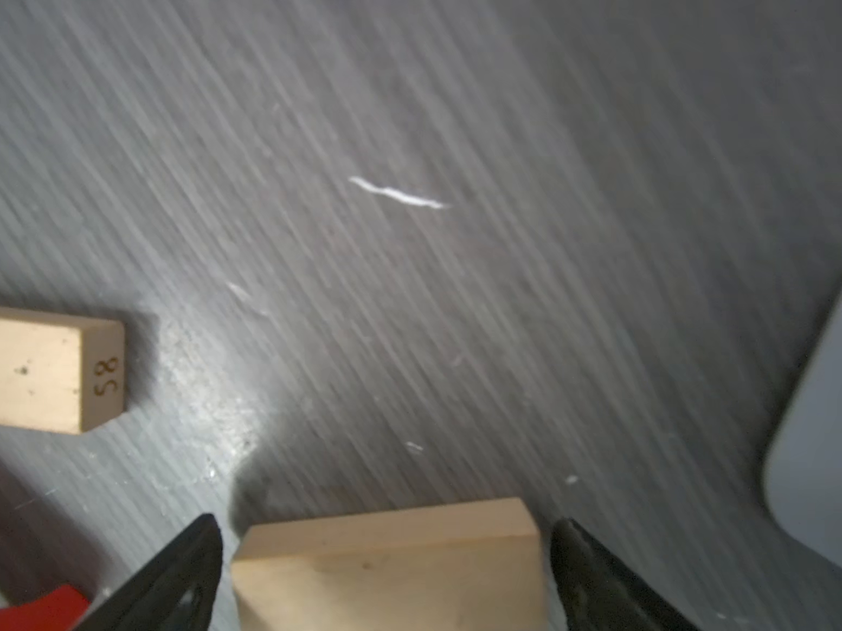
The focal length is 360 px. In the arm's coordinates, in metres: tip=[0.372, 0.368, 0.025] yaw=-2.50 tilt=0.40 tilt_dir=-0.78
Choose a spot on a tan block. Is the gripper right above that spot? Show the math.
Tan block: at (390, 574)
Where the gripper would land: (385, 534)
Error right in the image ≈ 0.001 m
Error up in the image ≈ -0.005 m
Image right, in the arm's axes = (cos(yaw), sin(yaw)) = (cos(-2.50), sin(-2.50)) = (-0.801, -0.598)
Image up, in the arm's axes = (-sin(yaw), cos(yaw)) = (0.598, -0.801)
Move = error right · image right + error up · image up = 0.001 · (-0.801, -0.598) + (-0.005) · (0.598, -0.801) = (-0.004, 0.003) m
Target = tip + move = (0.372, 0.368) + (-0.004, 0.003) = (0.368, 0.371) m
Distance to move = √((-0.004)² + 0.003²) = 0.005 m
Lined up (within 0.02 m)? 0.005 < 0.02, so yes
